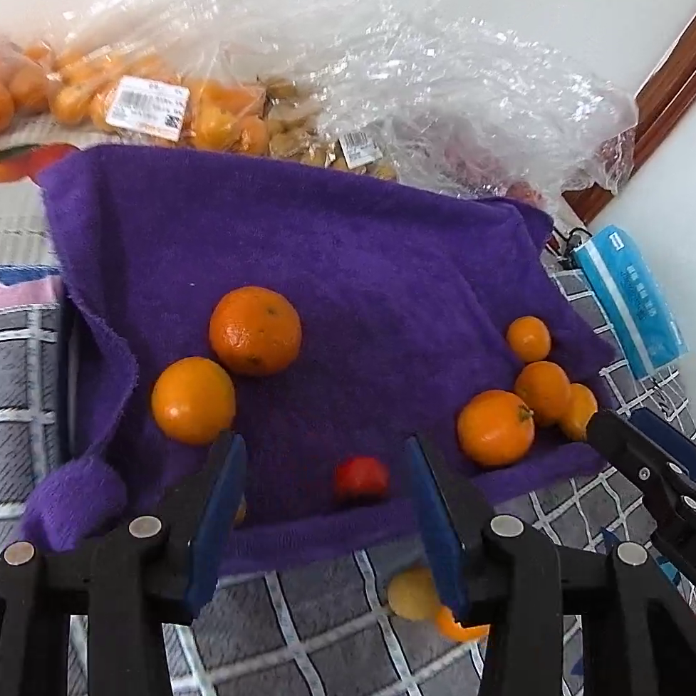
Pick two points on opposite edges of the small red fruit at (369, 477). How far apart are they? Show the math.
Actual size ~ 2.4 cm
Endpoints: (333, 479), (390, 476)
Apparent size = sqrt((390 - 333)**2 + (479 - 476)**2) = 57 px
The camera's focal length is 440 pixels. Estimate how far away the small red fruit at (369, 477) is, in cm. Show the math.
Depth = focal length * actual size / apparent size = 440 * 2.4 / 57 = 18.5 cm
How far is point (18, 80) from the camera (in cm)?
22.1
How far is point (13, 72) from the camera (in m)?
0.217
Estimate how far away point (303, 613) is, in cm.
15.5
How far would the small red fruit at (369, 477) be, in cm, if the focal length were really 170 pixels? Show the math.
Depth = focal length * actual size / apparent size = 170 * 2.4 / 57 = 7.2 cm
